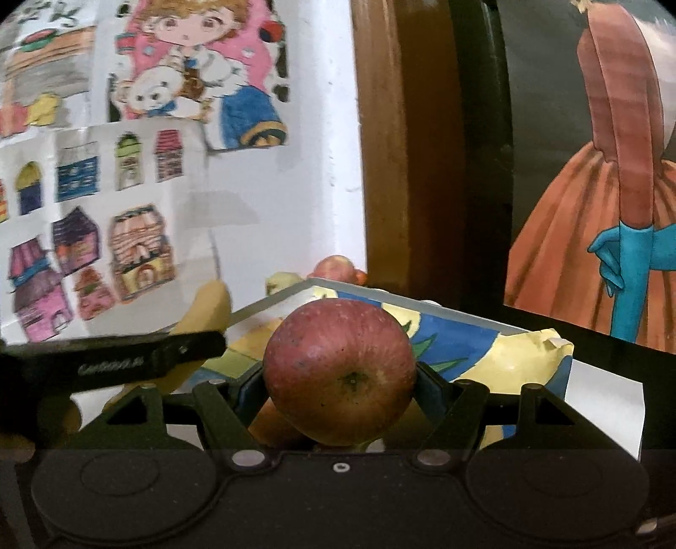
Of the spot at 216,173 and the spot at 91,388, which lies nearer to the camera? spot at 91,388
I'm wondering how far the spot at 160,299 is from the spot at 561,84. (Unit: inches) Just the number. 27.8
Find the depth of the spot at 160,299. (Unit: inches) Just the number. 13.5
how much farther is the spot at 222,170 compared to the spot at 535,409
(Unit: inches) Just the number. 11.7
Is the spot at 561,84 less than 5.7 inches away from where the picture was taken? No.
